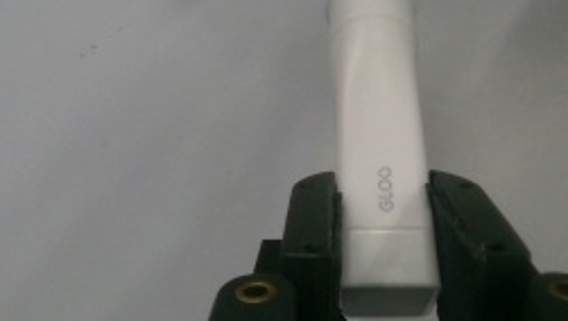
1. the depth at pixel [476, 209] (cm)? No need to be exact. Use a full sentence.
From where the picture was taken, pixel [476, 209] is about 8 centimetres away.
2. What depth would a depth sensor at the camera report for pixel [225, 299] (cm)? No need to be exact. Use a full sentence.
Relative to the camera, pixel [225, 299] sits at a depth of 7 centimetres.
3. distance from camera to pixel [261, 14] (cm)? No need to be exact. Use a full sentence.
The distance from the camera to pixel [261, 14] comes out to 23 centimetres.
